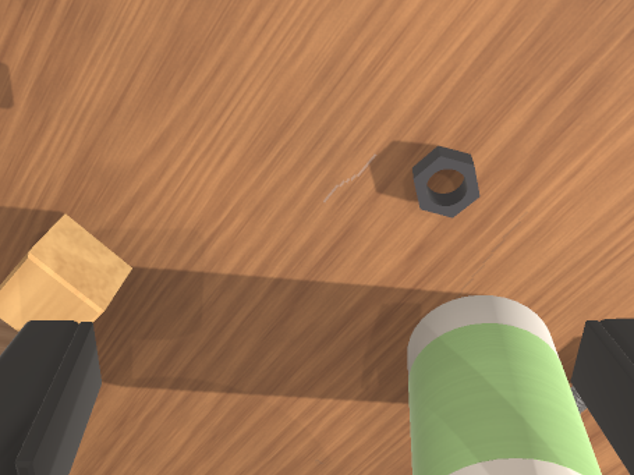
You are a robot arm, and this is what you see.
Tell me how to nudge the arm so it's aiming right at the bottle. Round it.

right: 4 cm; down: 5 cm

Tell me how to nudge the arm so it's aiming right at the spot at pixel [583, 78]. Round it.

right: 7 cm; up: 2 cm

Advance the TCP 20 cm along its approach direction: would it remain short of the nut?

no

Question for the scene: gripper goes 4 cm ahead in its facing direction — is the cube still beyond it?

yes

